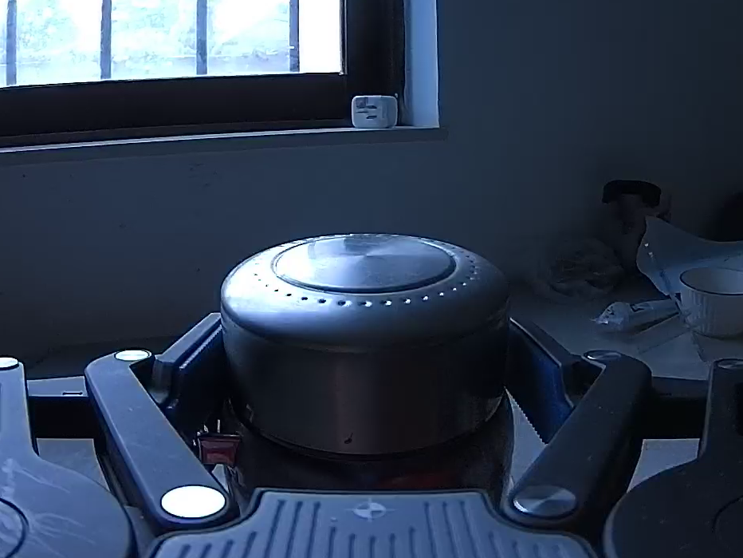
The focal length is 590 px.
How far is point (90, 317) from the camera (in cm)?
67.2
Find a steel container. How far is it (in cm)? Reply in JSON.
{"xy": [364, 344], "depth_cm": 9.5}
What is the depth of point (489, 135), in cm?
87.8
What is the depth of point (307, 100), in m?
0.862
